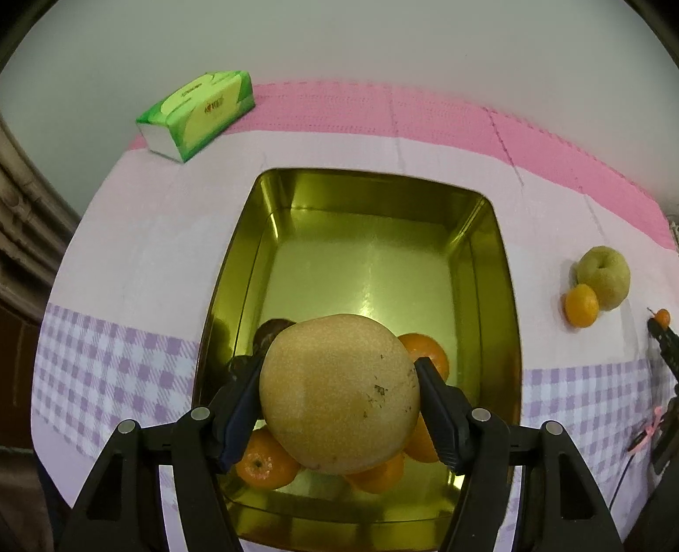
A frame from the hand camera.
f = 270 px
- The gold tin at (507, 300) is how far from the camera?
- roughly 14.4 centimeters
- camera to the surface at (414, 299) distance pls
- roughly 19.0 centimeters
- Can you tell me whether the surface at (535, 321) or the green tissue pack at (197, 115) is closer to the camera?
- the surface at (535, 321)
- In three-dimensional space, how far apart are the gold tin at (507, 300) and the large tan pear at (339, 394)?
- roughly 12.4 centimeters
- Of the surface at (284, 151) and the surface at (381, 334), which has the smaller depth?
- the surface at (381, 334)
